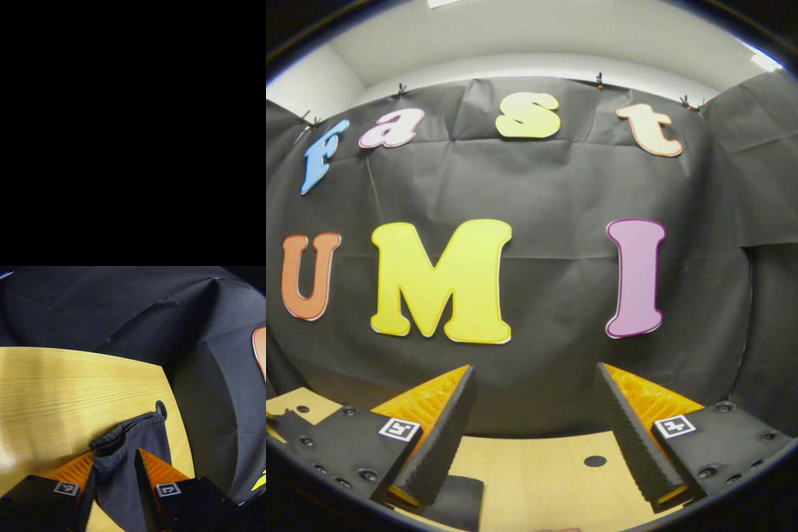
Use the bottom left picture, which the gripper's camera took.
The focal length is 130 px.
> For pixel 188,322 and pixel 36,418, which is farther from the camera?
pixel 188,322
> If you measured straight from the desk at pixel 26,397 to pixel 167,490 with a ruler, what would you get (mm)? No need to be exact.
146 mm
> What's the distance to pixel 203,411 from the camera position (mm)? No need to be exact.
375 mm
